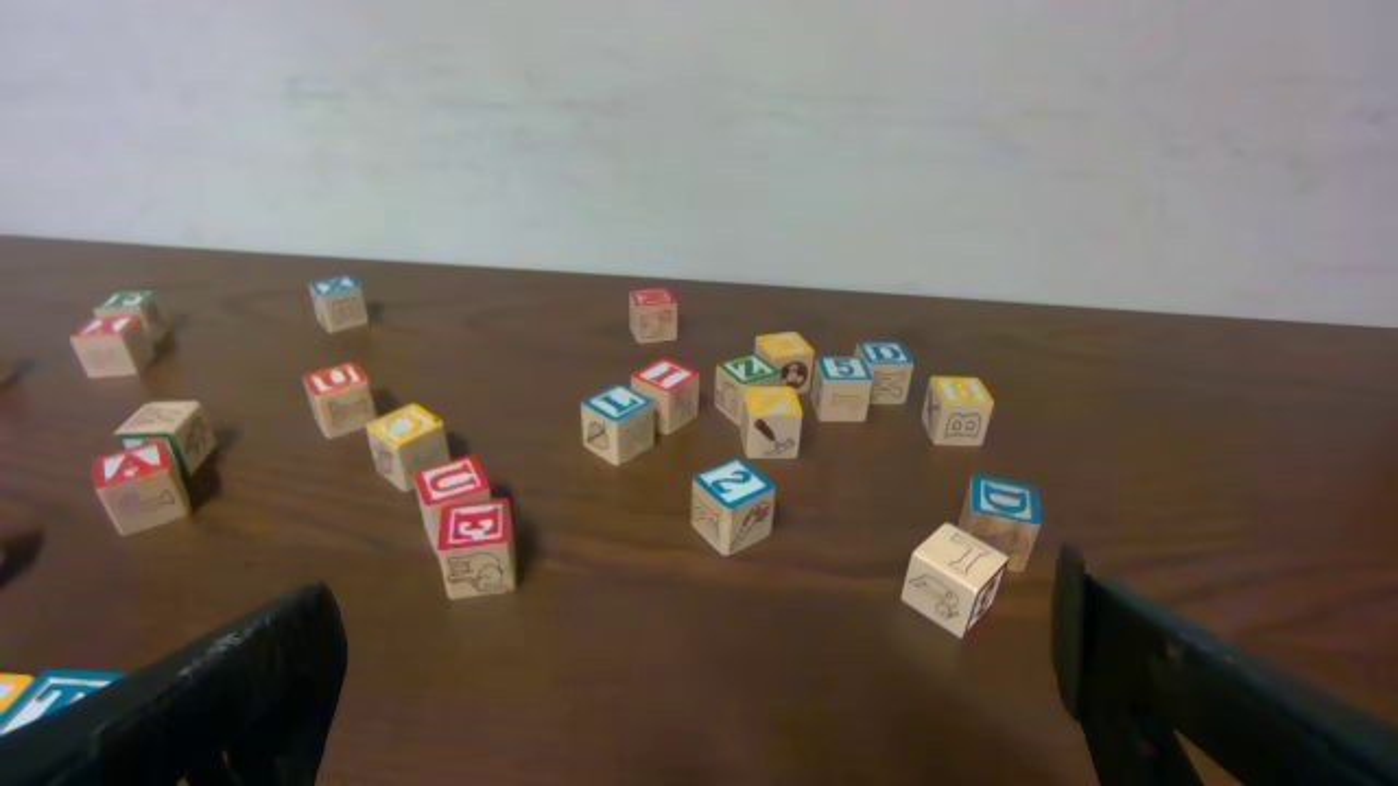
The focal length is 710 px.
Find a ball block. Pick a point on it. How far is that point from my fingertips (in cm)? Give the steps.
Where the fingertips would meet: pixel (690, 650), depth ~ 9.5 cm
Ball block: pixel (405, 433), depth ~ 36.4 cm
Ahead = object depth - fingertip depth = 36.4 - 9.5 = 26.9 cm
Right of the fingertips ~ -14.7 cm
Down from the fingertips ~ -1.2 cm
Distance = sqrt(ahead**2 + right**2 + down**2) = sqrt(26.9**2 + (-14.7)**2 + (-1.2)**2) = 30.7 cm
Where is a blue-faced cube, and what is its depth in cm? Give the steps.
Pixel: (619, 411)
Edge pixels: (618, 385), (618, 463)
Apparent span = 463 - 385 = 78 px
Real span ~ 4.4 cm
Distance = focal length * real span / apparent span = 710 * 4.4 / 78 = 40.1 cm
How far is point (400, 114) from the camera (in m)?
0.577
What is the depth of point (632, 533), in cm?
35.2
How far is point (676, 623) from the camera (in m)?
0.305
